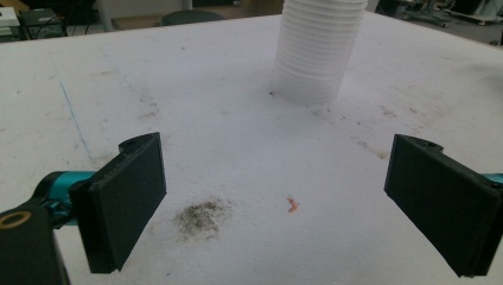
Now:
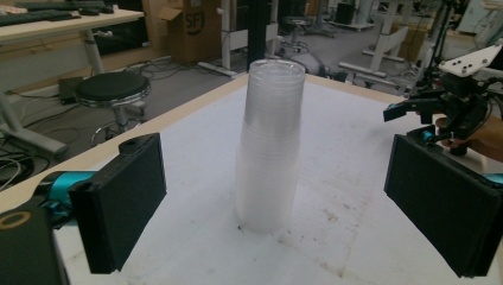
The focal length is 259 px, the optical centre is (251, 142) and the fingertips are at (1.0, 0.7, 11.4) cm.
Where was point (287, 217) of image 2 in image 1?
[331, 100]
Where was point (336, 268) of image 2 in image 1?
[378, 150]
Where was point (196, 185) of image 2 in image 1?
[238, 59]
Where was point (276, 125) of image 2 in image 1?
out of view
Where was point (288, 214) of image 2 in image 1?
[333, 98]
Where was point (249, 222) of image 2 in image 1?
[283, 93]
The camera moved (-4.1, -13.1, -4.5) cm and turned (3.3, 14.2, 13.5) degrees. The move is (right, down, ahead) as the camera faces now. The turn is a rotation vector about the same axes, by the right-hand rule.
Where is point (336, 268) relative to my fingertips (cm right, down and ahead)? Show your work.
Match in image 1: (378, 150)
Lens distortion: small
Corrected for the turn = (378, 150) rotated by (-3.3, -14.2, -13.5) degrees = (306, 143)
Disparity in y = 143 − 268 = -125 px
Pixels from centre = 143 − 142 = 1 px
Depth = (focal length × move down − pixels from centre × move ahead) ÷ disparity = (259 × (-13.1) − 1 × (-4.5)) ÷ (-125) = (-3392.9 − (-4.5)) ÷ (-125) = -3388.4 ÷ (-125) = 27.1 cm
Right of the camera ≈ 8.9 cm
Down from the camera ≈ 13.4 cm
Offset = (right, down, depth) − fingertips = (8.9, 13.4, 27.1) − (1.0, 0.7, 11.4) = (7.9, 12.7, 15.7) cm
Is that point where the fingertips would close? no
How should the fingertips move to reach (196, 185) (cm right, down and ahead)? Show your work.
Match in image 1: (238, 59)
Lens distortion: small
Corrected for the turn = (238, 59) rotated by (-3.3, -14.2, -13.5) degrees = (154, 84)
Disparity in y = 84 − 185 = -101 px
Pixels from centre = 84 − 142 = -58 px
Depth = (focal length × move down − pixels from centre × move ahead) ÷ disparity = (259 × (-13.1) − (-58) × (-4.5)) ÷ (-101) = (-3392.9 − 261) ÷ (-101) = -3653.9 ÷ (-101) = 36.2 cm
Right of the camera = (x − centre x) × depth ÷ focal length = (196 − 251) × 36.2 ÷ 259 = -7.7 cm
Down from the camera = (y − centre y) × depth ÷ focal length = (185 − 142) × 36.2 ÷ 259 = 6.0 cm
Offset = (right, down, depth) − fingertips = (-7.7, 6.0, 36.2) − (1.0, 0.7, 11.4) = (-8.7, 5.3, 24.8) cm
Is that point where the fingertips would close? no
